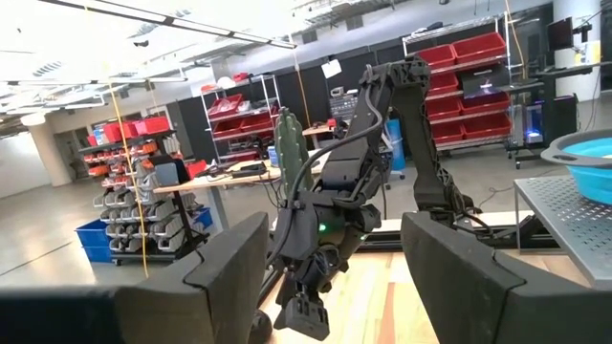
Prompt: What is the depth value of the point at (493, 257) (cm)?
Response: 7.0

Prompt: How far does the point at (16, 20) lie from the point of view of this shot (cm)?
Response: 379.8

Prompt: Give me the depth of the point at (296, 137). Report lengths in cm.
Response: 64.3

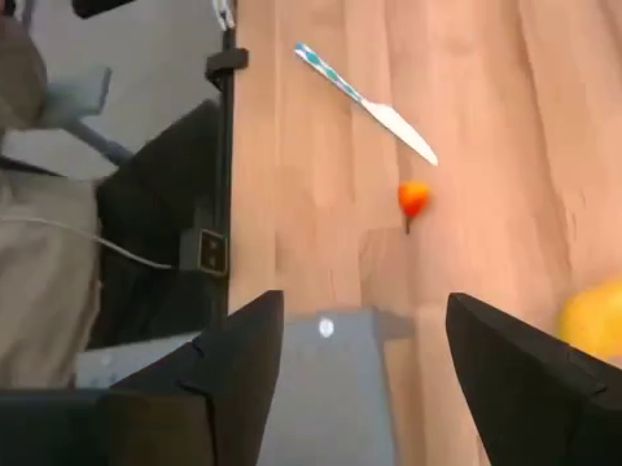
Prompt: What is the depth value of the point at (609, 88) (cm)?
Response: 36.7

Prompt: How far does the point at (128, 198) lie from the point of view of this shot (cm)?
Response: 73.3

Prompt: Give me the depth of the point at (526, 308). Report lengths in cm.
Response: 35.0

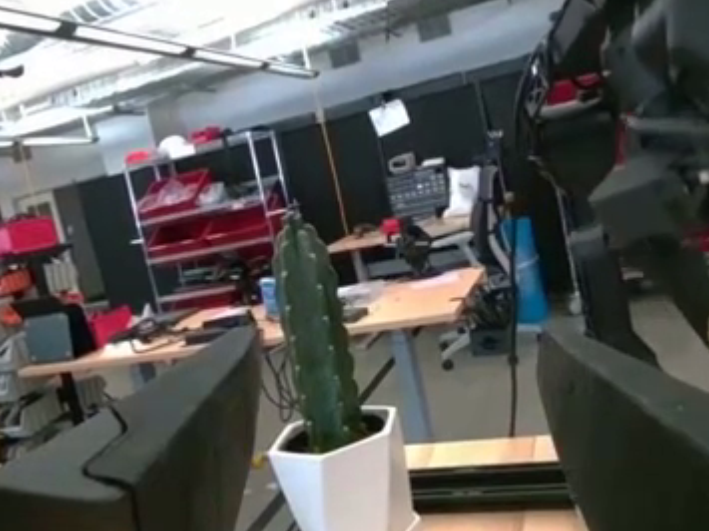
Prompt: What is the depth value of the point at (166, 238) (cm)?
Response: 515.2

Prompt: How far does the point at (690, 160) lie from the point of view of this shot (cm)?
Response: 35.6

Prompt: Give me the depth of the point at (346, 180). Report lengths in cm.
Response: 495.4

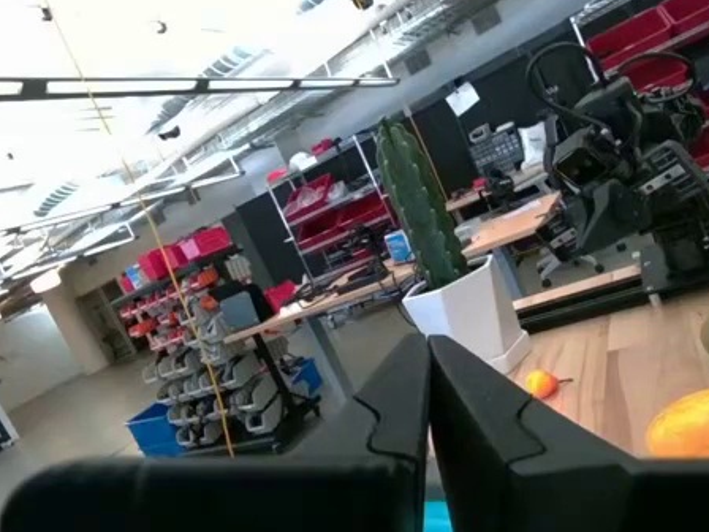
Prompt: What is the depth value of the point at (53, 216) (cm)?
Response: 560.9

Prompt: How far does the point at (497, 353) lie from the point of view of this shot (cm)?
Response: 67.1

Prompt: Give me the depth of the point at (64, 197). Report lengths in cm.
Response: 572.4

